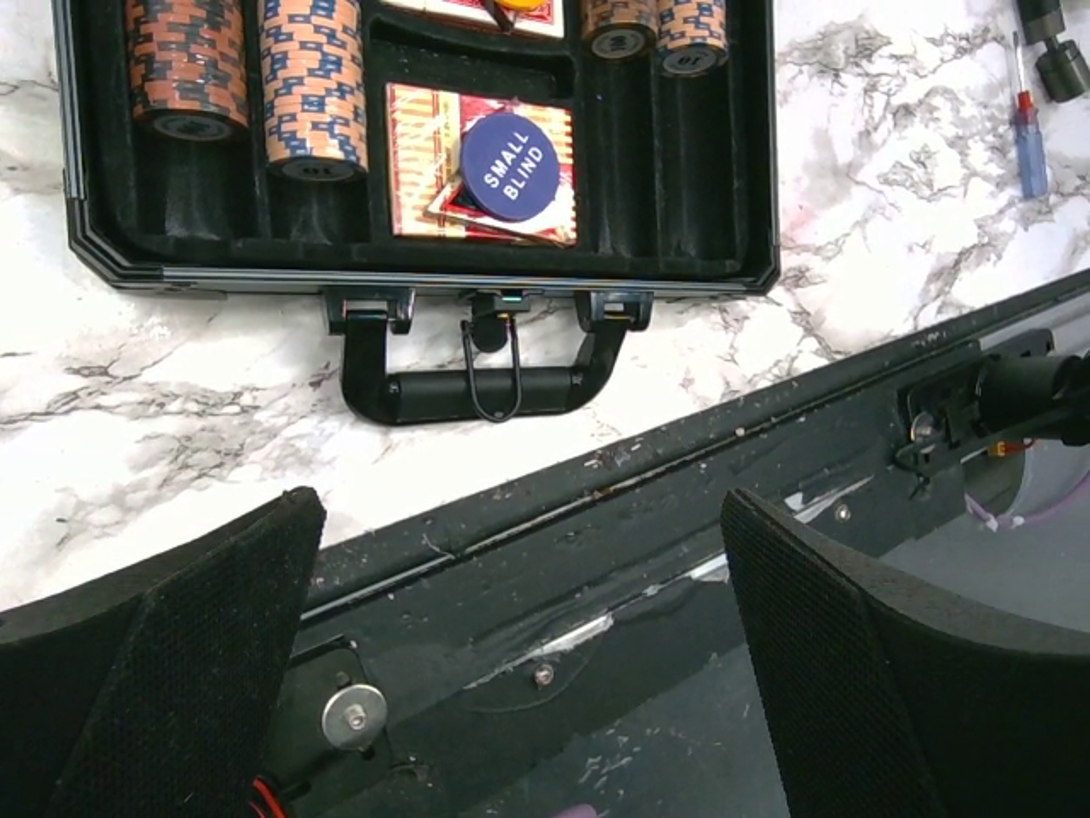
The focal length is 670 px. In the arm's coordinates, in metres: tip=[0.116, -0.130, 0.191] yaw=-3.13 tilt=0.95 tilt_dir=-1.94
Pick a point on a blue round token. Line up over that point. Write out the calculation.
Blue round token: pixel (508, 157)
Spot straight below the gripper: (357, 453)
Error right in the image: about 0.058 m
Error up in the image: about 0.132 m
Image right, in the arm's axes = (cos(yaw), sin(yaw)) = (cos(-3.13), sin(-3.13)) = (-1.000, -0.012)
Image up, in the arm's axes = (-sin(yaw), cos(yaw)) = (0.012, -1.000)
Move = error right * image right + error up * image up = 0.058 * (-1.000, -0.012) + 0.132 * (0.012, -1.000) = (-0.056, -0.133) m
Goal = tip + move = (0.116, -0.130) + (-0.056, -0.133) = (0.060, -0.263) m
Length of the move = sqrt((-0.056)^2 + (-0.133)^2) = 0.144 m
Already lined up (within 0.02 m)? 0.144 >= 0.02, so no
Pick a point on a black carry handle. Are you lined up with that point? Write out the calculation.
Black carry handle: pixel (402, 399)
Spot straight below the gripper: (357, 453)
Error right in the image: about 0.015 m
Error up in the image: about 0.025 m
Image right, in the arm's axes = (cos(yaw), sin(yaw)) = (cos(-3.13), sin(-3.13)) = (-1.000, -0.012)
Image up, in the arm's axes = (-sin(yaw), cos(yaw)) = (0.012, -1.000)
Move = error right * image right + error up * image up = 0.015 * (-1.000, -0.012) + 0.025 * (0.012, -1.000) = (-0.015, -0.025) m
Goal = tip + move = (0.116, -0.130) + (-0.015, -0.025) = (0.101, -0.155) m
Length of the move = sqrt((-0.015)^2 + (-0.025)^2) = 0.029 m
Lined up (within 0.02 m)? 0.029 >= 0.02, so no
